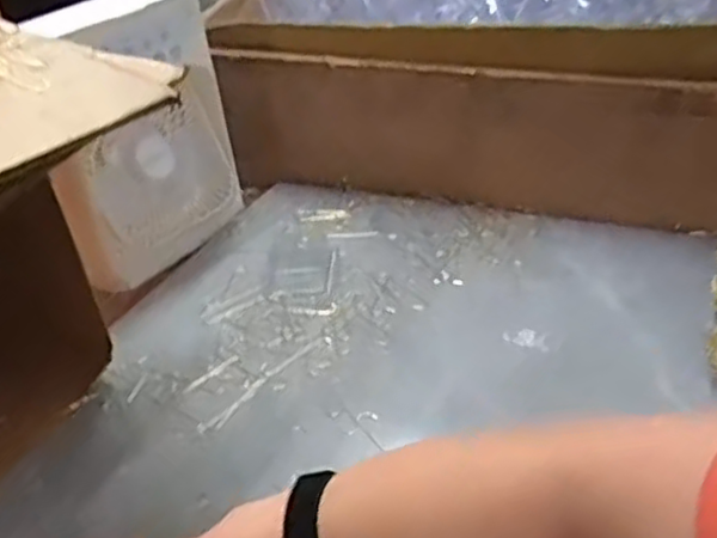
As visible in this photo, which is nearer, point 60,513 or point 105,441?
point 60,513

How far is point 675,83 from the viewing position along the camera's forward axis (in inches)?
29.11

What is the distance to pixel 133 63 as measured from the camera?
58.5cm

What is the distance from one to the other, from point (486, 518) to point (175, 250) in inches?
24.17

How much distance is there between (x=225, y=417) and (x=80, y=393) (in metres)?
0.12

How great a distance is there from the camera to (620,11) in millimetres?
952

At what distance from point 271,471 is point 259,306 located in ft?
0.70

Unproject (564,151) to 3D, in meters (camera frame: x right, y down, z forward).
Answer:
(0.217, -0.124, 0.879)

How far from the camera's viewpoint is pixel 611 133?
2.725 feet

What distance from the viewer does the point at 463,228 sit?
858mm

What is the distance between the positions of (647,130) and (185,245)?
485mm

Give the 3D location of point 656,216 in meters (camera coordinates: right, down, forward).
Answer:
(0.325, -0.056, 0.905)

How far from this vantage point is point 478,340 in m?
0.71

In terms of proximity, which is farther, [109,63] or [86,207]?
[86,207]

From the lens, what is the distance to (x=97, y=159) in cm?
81.5

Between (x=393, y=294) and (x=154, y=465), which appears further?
(x=393, y=294)

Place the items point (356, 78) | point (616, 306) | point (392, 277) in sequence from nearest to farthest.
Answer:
1. point (616, 306)
2. point (392, 277)
3. point (356, 78)

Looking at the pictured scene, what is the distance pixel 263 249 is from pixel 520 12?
0.43m

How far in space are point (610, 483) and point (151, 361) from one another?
19.02 inches

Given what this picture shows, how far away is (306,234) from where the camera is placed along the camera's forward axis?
2.890ft

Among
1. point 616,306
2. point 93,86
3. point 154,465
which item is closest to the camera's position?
point 93,86

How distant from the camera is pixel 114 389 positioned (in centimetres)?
69.1

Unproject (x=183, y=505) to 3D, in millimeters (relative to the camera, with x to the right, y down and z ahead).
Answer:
(-123, 166, 584)
